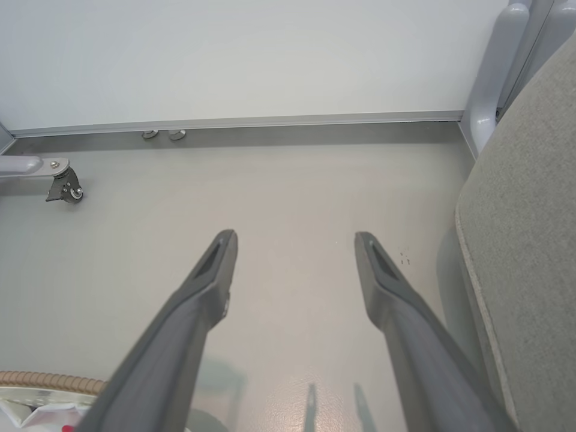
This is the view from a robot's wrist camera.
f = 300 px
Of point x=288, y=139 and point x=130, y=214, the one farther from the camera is point x=288, y=139.
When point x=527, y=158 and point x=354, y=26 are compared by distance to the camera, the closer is point x=527, y=158.
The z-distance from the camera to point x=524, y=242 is 8 inches.
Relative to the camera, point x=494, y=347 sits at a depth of 9 inches.
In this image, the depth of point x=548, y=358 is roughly 7 inches.
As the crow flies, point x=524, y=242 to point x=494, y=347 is 4 inches.
